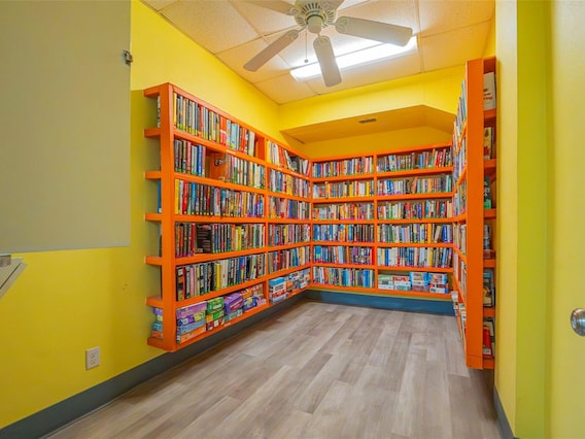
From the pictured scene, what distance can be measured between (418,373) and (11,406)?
7.82 ft

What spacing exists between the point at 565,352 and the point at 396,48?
257 centimetres

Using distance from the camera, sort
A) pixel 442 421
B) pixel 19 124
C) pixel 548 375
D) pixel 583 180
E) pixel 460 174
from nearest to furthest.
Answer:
pixel 19 124 → pixel 583 180 → pixel 548 375 → pixel 442 421 → pixel 460 174

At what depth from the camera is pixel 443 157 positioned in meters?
3.10

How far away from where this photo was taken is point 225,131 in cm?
242

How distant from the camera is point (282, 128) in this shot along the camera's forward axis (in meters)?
3.69

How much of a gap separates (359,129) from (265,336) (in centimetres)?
285

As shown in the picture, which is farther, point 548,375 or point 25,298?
point 25,298

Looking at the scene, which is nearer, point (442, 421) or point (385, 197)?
point (442, 421)

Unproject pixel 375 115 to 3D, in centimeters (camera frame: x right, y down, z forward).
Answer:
(101, -125, 315)

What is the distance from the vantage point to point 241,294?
250 centimetres

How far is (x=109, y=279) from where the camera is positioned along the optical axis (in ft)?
5.91

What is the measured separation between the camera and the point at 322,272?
12.4 feet

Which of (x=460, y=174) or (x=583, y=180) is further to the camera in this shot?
(x=460, y=174)

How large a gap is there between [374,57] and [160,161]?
86.9 inches

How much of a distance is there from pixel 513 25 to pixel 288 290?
9.58 feet

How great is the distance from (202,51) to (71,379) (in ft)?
8.85

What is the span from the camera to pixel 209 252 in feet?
7.23

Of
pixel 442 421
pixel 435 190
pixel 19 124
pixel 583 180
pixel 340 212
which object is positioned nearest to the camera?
pixel 19 124

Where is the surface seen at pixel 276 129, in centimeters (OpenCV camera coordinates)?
(-21, -124, 367)

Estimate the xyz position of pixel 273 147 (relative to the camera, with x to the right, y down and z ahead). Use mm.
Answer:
(-212, -840, 3124)

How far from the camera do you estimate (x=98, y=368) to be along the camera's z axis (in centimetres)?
171

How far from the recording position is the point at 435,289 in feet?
10.1
